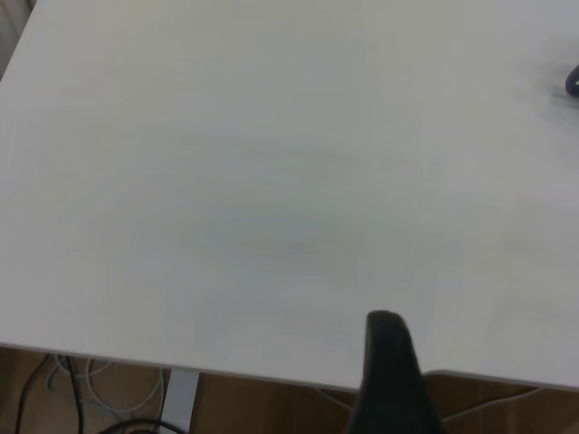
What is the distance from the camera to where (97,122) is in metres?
0.540

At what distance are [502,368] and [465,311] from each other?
5.3 centimetres

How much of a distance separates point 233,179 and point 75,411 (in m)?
1.038

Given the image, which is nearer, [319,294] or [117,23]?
[319,294]

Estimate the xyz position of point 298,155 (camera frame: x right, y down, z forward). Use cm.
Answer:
(0.2, -6.5, 53.2)

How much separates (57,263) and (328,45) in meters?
0.347

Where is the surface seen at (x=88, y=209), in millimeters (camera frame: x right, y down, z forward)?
(-186, -13, 499)

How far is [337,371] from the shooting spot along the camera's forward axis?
0.446 meters

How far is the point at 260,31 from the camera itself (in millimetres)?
597

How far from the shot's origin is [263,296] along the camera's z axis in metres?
0.470

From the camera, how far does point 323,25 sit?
60.4 centimetres

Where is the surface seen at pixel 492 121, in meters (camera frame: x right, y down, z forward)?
(0.196, -0.102, 0.557)

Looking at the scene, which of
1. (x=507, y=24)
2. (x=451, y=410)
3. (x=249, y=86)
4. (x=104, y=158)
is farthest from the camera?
(x=451, y=410)

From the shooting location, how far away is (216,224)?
0.497 metres

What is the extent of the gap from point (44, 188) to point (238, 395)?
857 mm

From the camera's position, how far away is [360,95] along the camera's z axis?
56.5cm

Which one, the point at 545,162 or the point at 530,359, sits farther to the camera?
the point at 545,162

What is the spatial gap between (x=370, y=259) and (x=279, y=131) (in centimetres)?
15.7

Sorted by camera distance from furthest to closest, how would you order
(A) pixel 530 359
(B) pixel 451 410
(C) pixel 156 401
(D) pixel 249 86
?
(C) pixel 156 401, (B) pixel 451 410, (D) pixel 249 86, (A) pixel 530 359

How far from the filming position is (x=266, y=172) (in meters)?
0.523

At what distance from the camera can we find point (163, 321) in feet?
1.503

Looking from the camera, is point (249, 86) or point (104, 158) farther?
point (249, 86)

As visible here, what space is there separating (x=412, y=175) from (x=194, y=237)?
0.211 metres
